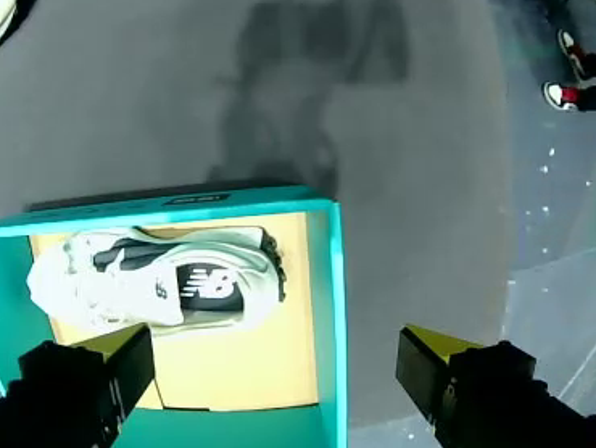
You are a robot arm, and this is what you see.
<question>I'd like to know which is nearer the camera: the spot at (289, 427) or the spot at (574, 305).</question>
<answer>The spot at (289, 427) is nearer.</answer>
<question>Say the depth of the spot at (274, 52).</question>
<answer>The camera is 13.4 inches from the spot at (274, 52).</answer>
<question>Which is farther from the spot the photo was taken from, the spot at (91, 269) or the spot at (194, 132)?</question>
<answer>Probably the spot at (194, 132).</answer>
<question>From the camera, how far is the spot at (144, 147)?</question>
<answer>It's roughly 13.5 inches from the lens.</answer>
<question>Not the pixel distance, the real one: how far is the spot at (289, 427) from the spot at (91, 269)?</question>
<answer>Roughly 11.6 inches.</answer>
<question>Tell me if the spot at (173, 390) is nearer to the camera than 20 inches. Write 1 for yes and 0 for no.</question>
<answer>1</answer>
